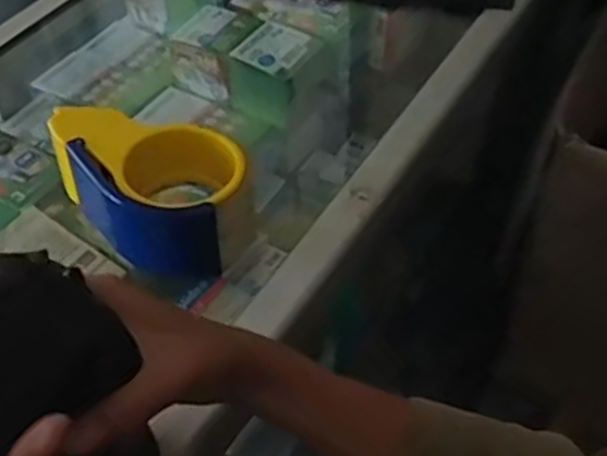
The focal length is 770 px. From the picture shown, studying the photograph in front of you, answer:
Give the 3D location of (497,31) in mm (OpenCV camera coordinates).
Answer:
(172, -174, 681)

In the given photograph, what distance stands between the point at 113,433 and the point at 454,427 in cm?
17.4

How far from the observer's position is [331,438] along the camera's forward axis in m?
0.365

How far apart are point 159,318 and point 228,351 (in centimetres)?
3.5

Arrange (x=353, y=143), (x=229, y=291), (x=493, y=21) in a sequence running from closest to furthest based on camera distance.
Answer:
1. (x=229, y=291)
2. (x=493, y=21)
3. (x=353, y=143)

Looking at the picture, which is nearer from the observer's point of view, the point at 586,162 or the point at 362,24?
the point at 586,162

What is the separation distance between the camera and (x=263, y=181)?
2.388 ft

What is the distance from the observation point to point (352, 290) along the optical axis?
35.74 inches

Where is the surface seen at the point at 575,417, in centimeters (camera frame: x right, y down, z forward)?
(31.2, 21.7, 88.2)

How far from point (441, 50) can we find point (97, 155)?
38.5 cm

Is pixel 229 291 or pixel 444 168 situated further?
pixel 444 168

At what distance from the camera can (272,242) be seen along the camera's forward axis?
672 millimetres

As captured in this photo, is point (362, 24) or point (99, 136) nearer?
point (99, 136)

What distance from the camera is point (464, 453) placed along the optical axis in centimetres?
37.9

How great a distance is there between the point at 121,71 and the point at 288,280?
350 mm

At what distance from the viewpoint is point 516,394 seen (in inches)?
35.73

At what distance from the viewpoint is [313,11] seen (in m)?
0.695

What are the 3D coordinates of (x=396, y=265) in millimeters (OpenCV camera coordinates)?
(107, 43, 887)

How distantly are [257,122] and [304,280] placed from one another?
22.2cm

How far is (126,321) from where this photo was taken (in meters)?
0.329

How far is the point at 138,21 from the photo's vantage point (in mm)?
796

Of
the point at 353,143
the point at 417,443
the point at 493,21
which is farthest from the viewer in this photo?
the point at 353,143

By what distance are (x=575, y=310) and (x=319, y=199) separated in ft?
0.893
